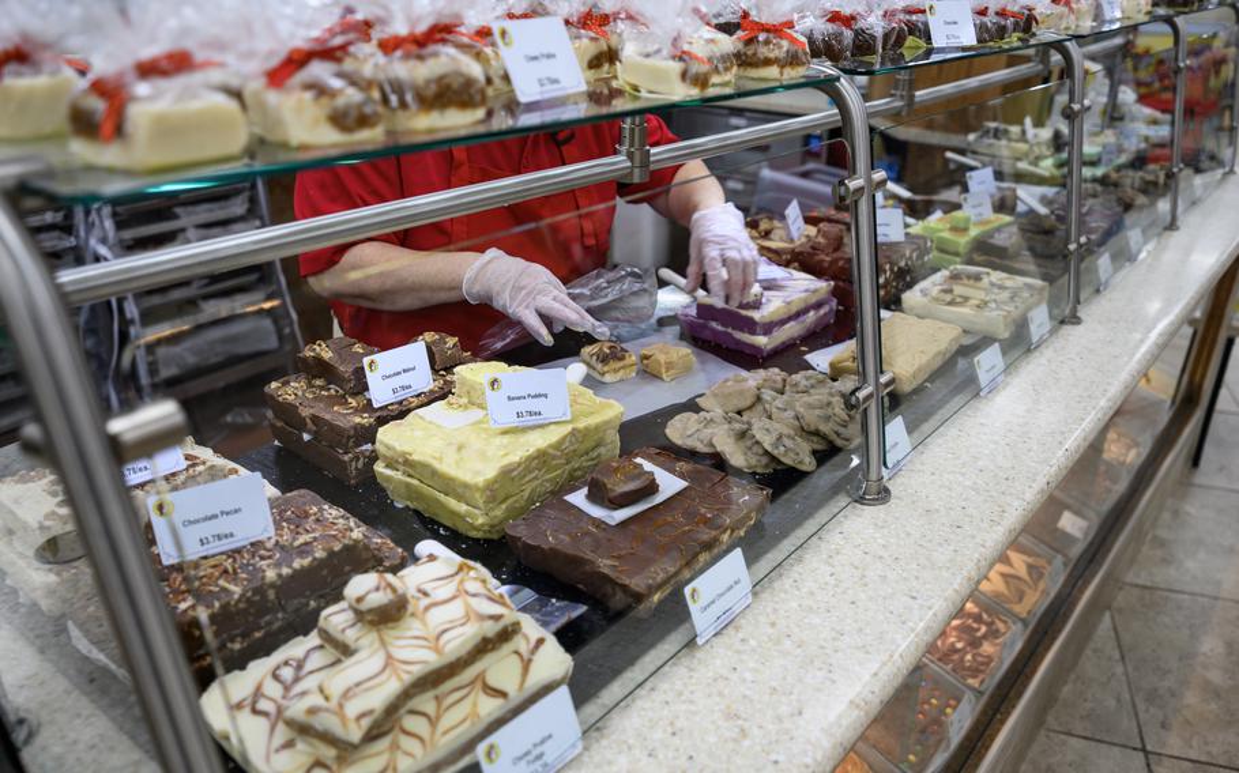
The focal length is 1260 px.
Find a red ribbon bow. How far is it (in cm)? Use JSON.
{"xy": [140, 70], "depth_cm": 81.6}
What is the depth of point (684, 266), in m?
1.767
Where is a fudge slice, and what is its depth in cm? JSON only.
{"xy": [640, 538], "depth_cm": 119.6}
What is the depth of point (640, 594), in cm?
113.1
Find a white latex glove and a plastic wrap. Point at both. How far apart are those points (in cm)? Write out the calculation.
White latex glove: pixel (527, 295), depth ≈ 132.8 cm
Plastic wrap: pixel (592, 298), depth ≈ 144.3 cm
Difference in the image plane ≈ 6.7 cm
Depth difference = 144.3 − 132.8 = 11.5 cm
Distance = √(difference in the image plane² + depth difference²) = √(6.7² + 11.5²) = 13.3 cm
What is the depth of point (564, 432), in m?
1.309
